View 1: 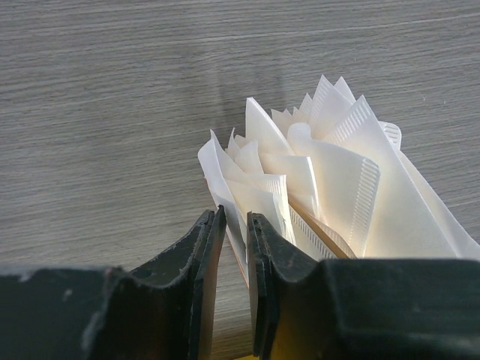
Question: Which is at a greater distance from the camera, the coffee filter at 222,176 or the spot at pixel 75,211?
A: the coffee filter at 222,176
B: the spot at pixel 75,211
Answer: B

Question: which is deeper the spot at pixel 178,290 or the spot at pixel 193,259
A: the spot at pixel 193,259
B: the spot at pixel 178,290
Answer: A

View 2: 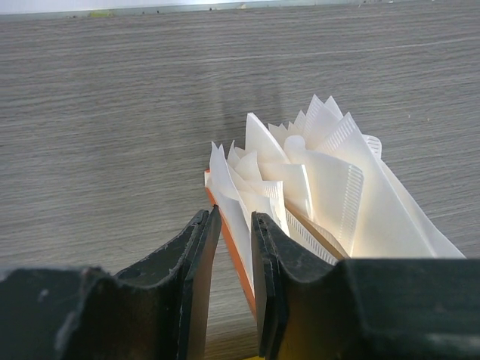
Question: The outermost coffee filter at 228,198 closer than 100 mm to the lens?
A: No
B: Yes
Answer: A

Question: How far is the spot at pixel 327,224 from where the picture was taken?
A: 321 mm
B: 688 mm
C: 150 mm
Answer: C

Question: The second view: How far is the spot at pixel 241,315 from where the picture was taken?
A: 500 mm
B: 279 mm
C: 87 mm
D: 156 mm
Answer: B

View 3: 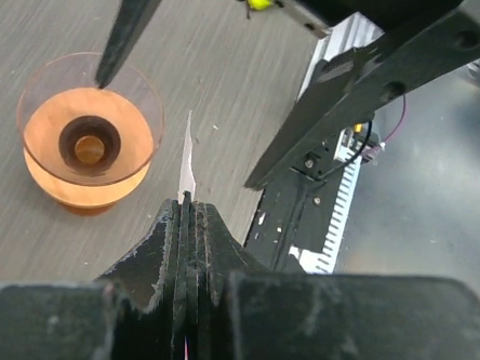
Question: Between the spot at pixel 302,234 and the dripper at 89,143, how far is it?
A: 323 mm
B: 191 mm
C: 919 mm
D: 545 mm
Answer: A

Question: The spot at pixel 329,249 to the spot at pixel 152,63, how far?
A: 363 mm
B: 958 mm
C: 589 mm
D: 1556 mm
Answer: A

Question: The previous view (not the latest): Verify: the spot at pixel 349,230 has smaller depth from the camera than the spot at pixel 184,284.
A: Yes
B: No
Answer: B

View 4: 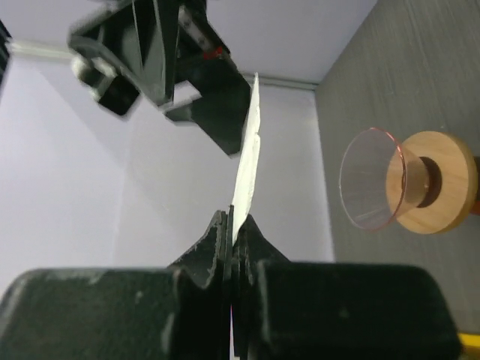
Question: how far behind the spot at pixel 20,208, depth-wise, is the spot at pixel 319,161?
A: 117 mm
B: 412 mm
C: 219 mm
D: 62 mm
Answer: C

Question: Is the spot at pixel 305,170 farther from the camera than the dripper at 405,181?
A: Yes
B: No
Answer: A

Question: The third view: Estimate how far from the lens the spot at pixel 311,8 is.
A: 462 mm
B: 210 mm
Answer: B

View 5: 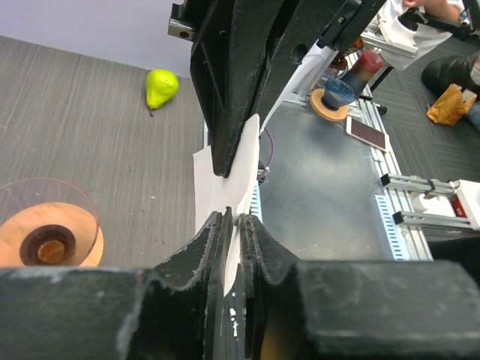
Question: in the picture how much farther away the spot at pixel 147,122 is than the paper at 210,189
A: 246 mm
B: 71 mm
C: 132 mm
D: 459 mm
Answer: D

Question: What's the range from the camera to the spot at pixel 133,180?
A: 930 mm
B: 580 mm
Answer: B

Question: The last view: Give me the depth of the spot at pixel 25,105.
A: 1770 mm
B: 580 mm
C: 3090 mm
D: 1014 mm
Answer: B

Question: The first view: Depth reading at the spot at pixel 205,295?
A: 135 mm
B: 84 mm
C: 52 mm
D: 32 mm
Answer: B

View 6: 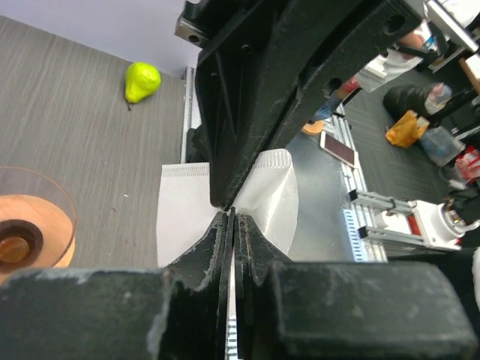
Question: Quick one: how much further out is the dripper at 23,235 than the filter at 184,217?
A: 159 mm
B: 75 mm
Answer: A

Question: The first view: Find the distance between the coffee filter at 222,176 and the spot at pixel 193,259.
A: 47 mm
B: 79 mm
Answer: B

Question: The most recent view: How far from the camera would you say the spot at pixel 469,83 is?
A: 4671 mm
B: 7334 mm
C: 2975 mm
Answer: C

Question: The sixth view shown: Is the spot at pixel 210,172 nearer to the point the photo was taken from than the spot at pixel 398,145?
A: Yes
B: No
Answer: A

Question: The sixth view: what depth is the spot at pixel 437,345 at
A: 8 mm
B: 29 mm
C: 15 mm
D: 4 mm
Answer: B

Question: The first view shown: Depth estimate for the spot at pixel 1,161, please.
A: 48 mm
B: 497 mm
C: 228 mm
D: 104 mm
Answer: C

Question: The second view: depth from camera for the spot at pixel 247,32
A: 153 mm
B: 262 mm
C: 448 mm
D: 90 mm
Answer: B

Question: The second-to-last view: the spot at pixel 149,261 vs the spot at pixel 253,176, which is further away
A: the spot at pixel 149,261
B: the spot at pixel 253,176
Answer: A

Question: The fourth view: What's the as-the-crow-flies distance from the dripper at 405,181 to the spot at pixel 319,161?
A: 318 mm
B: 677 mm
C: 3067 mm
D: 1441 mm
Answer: B

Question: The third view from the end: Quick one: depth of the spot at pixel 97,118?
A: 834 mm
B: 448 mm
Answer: A

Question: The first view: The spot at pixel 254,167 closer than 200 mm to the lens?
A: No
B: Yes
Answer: B

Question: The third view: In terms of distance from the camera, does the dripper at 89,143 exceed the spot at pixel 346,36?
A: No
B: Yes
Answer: A

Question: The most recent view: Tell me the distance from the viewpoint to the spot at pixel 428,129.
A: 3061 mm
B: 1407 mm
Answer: A

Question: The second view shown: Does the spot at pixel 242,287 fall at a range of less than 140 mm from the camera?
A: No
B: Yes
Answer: A

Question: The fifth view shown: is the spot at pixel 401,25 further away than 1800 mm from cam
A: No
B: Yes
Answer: A

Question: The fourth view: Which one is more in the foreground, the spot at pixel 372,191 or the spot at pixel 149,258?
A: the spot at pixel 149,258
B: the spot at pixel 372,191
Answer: B

